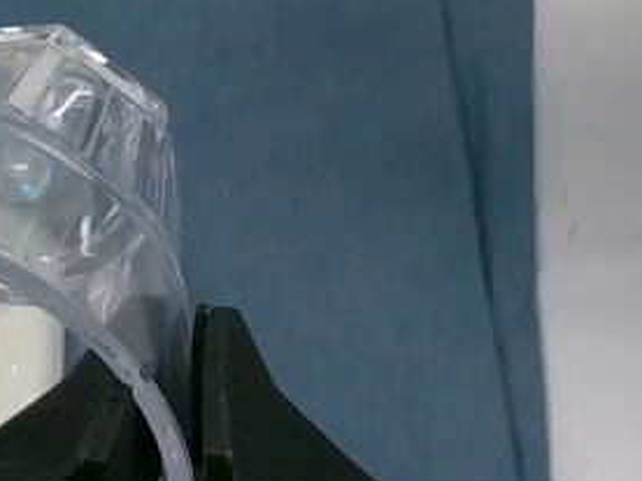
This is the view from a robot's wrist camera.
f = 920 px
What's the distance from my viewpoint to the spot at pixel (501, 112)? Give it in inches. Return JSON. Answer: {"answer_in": 12.4}
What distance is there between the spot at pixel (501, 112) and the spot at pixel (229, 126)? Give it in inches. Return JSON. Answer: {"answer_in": 3.7}
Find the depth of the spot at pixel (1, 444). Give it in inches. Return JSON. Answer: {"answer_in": 3.4}
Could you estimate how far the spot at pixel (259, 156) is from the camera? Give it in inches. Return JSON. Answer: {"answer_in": 12.8}
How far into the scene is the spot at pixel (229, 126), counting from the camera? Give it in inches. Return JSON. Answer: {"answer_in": 12.8}
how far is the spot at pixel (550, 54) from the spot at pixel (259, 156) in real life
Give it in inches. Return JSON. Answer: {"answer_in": 4.1}
